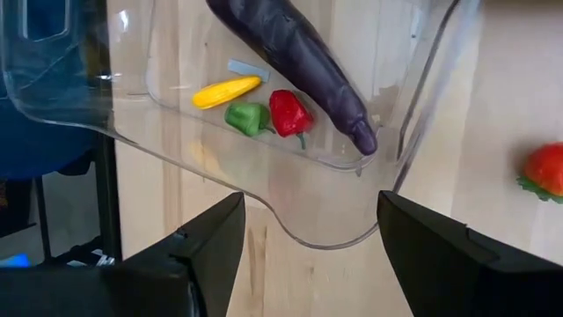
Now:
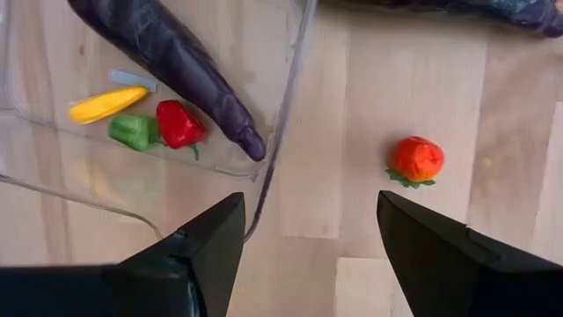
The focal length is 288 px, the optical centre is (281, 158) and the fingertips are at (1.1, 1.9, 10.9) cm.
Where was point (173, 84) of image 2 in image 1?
[289, 75]
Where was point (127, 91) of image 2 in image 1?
[243, 80]
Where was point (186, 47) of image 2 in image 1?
[306, 38]
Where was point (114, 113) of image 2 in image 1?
[230, 100]
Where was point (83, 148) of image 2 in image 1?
[199, 130]
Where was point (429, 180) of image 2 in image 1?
out of view
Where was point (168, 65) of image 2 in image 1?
[288, 55]
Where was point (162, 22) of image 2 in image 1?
[285, 14]
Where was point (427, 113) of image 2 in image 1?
out of view
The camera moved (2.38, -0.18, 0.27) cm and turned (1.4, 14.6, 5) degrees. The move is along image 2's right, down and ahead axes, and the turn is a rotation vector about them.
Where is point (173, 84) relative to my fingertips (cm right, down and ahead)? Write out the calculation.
In image 1: (289, 75)
Lens distortion: small
Without the rotation = (289, 75) rotated by (-1.4, -14.6, -5) degrees = (208, 83)
Disparity in x = 208 - 173 = 35 px
Pixels from centre = 208 - 281 = -73 px
Depth = (focal length * move right - pixels from centre * move ahead) / disparity = (288 * 2.38 - (-73) * 0.27) / 35 = (685.44 - (-19.71)) / 35 = 705.15 / 35 = 20.1 cm
Right of the camera = (x - centre x) * depth / focal length = (173 - 281) * 20.1 / 288 = -7.5 cm
Down from the camera = (y - centre y) * depth / focal length = (84 - 158) * 20.1 / 288 = -5.2 cm
Offset = (right, down, depth) - fingertips = (-7.5, -5.2, 20.1) - (1.1, 1.9, 10.9) = (-8.6, -7.1, 9.2) cm
Between the fingers? no
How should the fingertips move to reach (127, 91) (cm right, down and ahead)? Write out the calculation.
In image 1: (243, 80)
Lens distortion: small, but the point shifts too little to triangulate reliably
Depth by eye: about 21.9 cm
Right of the camera = (x - centre x) * depth / focal length = (127 - 281) * 21.9 / 288 = -11.7 cm
Down from the camera = (y - centre y) * depth / focal length = (91 - 158) * 21.9 / 288 = -5.1 cm
Offset = (right, down, depth) - fingertips = (-11.7, -5.1, 21.9) - (1.1, 1.9, 10.9) = (-12.8, -7.0, 11.0) cm
Between the fingers? no
